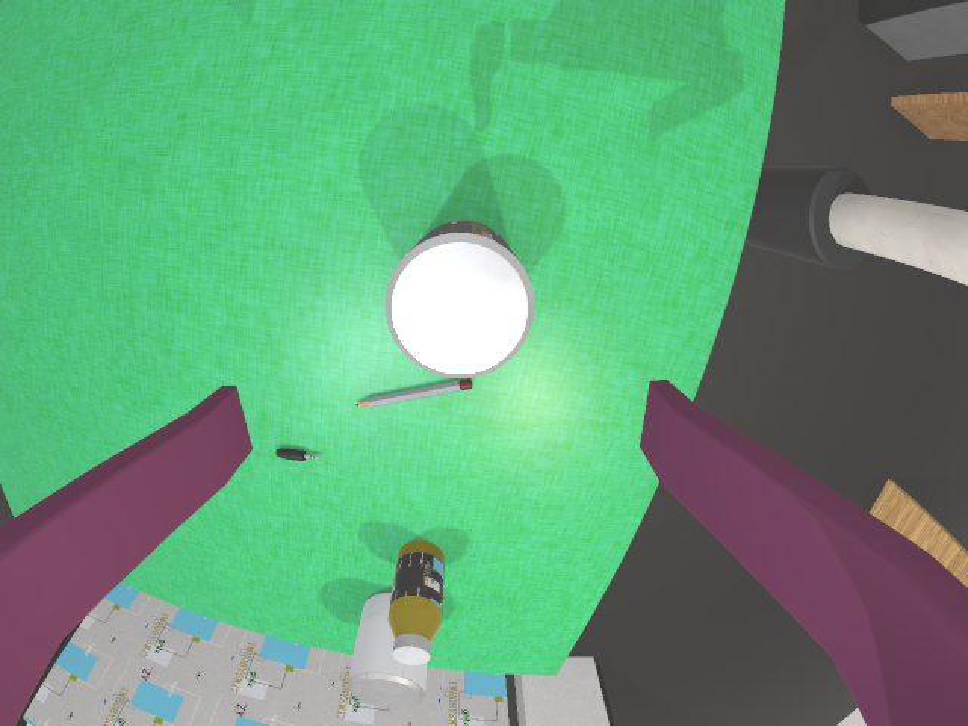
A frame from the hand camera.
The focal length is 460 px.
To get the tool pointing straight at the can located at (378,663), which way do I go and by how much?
8.3 cm left, then 33.1 cm down
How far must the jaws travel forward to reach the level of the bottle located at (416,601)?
15.0 cm
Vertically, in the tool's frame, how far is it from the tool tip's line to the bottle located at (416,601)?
25.7 cm down
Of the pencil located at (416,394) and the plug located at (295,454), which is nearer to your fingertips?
the pencil
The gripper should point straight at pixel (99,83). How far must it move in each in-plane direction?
31.9 cm left, then 18.5 cm up
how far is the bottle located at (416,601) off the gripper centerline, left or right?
4.2 cm left
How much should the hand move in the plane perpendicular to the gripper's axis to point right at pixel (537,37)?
5.2 cm right, then 16.4 cm up
